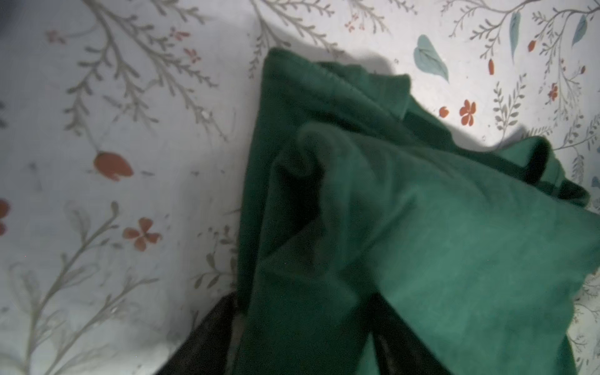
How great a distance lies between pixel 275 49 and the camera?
0.300 ft

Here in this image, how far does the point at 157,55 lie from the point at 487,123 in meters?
0.199

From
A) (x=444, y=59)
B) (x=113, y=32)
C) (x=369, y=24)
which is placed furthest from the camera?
(x=444, y=59)

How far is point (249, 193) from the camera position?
9.4 centimetres

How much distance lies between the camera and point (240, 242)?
0.095 meters

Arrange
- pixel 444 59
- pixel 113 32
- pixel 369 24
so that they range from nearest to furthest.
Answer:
pixel 113 32 < pixel 369 24 < pixel 444 59

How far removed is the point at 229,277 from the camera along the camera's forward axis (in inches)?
3.79

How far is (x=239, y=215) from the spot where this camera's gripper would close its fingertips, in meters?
0.047

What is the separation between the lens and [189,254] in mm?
90

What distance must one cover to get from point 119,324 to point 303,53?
0.132 m

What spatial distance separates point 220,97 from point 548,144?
0.234 m

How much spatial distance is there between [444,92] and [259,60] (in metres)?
0.116

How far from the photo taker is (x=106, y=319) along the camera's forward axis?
0.081 meters

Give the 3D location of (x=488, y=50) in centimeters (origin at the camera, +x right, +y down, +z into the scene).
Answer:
(12.7, -8.7, 14.2)

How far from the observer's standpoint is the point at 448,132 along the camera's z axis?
131mm

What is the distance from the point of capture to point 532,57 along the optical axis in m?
0.160

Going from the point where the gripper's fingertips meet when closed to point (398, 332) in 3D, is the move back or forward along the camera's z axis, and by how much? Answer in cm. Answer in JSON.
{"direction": "back", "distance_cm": 2.3}

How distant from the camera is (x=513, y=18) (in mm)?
148

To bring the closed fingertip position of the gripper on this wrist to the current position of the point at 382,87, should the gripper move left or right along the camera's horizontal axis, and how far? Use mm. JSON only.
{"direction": "right", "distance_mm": 44}

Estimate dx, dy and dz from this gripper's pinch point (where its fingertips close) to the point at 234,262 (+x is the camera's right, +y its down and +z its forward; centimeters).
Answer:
(-2.9, -1.9, 0.3)

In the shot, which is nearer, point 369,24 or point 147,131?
point 147,131

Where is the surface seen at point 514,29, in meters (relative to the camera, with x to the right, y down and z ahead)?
(0.152, -0.105, 0.150)

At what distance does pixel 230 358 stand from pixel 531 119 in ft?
0.854

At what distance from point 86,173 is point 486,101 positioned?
0.224 m

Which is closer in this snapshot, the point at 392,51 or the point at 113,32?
the point at 113,32

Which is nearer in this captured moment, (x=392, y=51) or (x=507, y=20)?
(x=392, y=51)

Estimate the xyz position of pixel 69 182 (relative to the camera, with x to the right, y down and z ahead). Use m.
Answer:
(-0.081, -0.002, 0.074)
